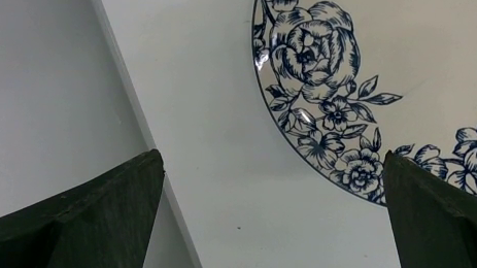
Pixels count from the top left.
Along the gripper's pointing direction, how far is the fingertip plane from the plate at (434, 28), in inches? Approx. 4.6 in.
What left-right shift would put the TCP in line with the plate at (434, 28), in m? 0.096 m to the right, roughly.
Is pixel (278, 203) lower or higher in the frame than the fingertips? In the frame, pixel (278, 203) appears lower than the fingertips.
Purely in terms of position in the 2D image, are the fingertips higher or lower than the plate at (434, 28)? The fingertips are lower in the 2D image.
